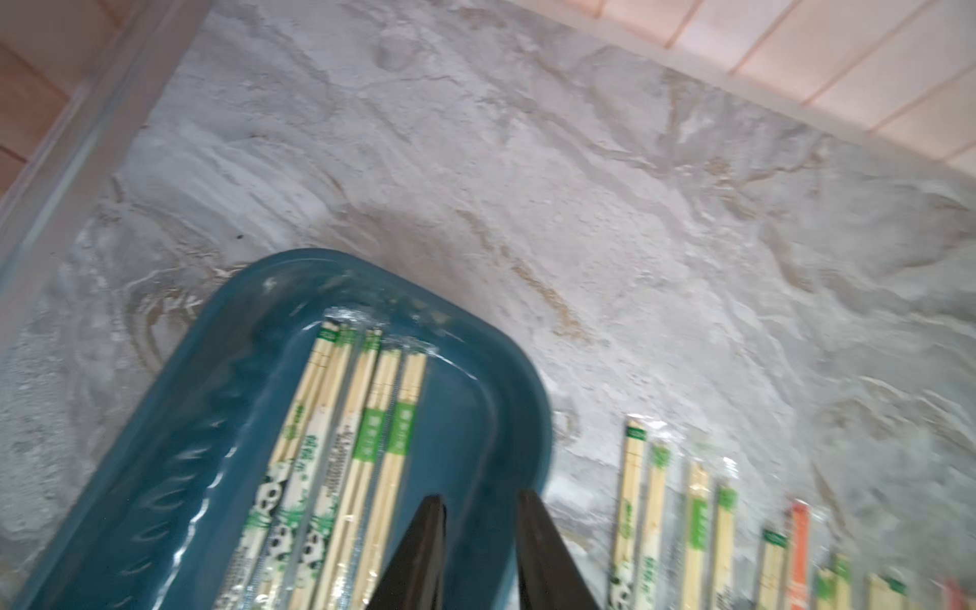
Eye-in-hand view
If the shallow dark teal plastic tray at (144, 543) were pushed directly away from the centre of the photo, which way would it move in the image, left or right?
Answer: left
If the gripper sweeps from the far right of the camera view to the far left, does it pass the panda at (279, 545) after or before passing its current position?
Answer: after
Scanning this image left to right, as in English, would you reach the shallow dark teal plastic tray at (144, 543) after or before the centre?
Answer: before
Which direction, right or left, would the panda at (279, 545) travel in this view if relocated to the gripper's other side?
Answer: right
